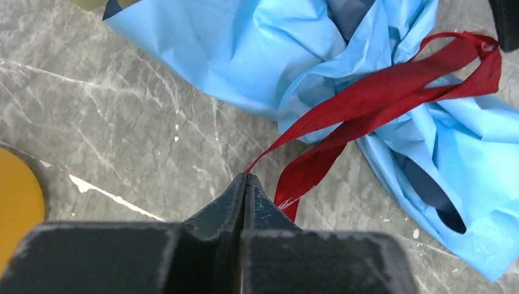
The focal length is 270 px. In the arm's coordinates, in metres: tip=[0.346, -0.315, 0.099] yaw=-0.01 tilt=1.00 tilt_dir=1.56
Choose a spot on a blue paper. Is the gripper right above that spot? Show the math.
Blue paper: at (260, 51)
Spot straight below the gripper: (252, 178)
Offset right in the image ≈ 0.006 m
Offset up in the image ≈ 0.097 m
Image right, in the arm's axes = (cos(yaw), sin(yaw)) = (cos(-0.01), sin(-0.01)) = (1.000, -0.010)
Image up, in the arm's axes = (-sin(yaw), cos(yaw)) = (0.010, 1.000)
Move = offset right × image right + offset up × image up = 0.006 × (1.000, -0.010) + 0.097 × (0.010, 1.000) = (0.007, 0.097) m
Target = tip + move = (0.346, -0.315) + (0.007, 0.097) = (0.353, -0.218) m
Length of the move = √(0.007² + 0.097²) = 0.097 m
Lined up (within 0.02 m)? 0.097 ≥ 0.02, so no
